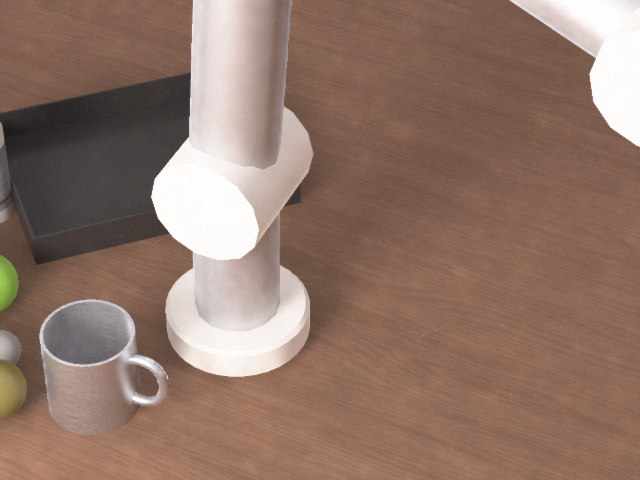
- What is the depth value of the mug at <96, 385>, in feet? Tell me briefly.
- Around 5.5 ft.
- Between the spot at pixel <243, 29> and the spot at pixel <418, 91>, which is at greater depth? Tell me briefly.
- The spot at pixel <418, 91> is farther.
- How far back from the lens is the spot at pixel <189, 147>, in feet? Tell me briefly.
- About 5.4 ft from the camera.
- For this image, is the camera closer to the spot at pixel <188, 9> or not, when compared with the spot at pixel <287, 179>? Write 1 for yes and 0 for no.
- 0
